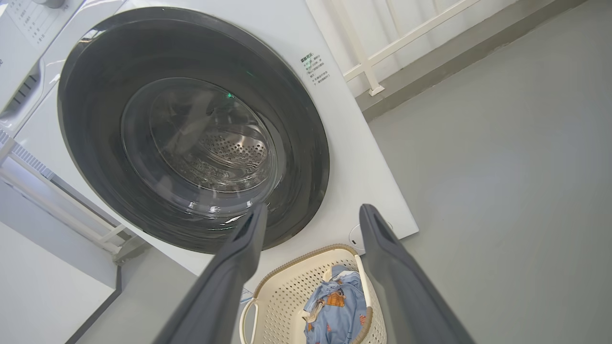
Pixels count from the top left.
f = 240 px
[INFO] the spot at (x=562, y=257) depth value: 38.2 cm.
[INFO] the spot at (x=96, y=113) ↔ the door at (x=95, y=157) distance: 8.8 cm.
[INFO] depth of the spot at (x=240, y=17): 32.7 cm.
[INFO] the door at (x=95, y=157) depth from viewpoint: 41.5 cm.
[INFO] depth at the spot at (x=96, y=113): 37.4 cm.
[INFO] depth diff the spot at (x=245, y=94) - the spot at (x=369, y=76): -74.7 cm.
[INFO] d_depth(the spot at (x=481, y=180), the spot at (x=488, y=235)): 10.4 cm.
